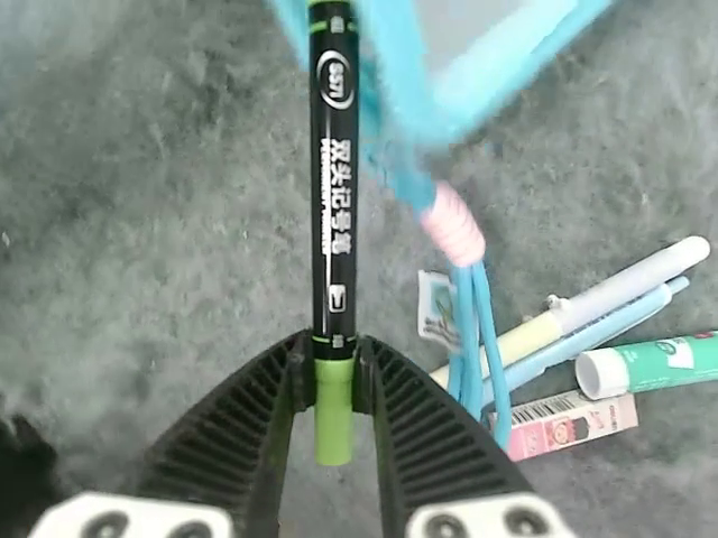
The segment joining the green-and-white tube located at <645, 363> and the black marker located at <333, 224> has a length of 158 millimeters.
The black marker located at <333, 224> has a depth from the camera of 120 millimeters.
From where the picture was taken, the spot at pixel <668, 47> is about 209 millimeters away.
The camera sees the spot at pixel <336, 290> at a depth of 123 millimeters.
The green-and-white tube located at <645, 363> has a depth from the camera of 208 millimeters.
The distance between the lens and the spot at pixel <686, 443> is 231 millimeters.
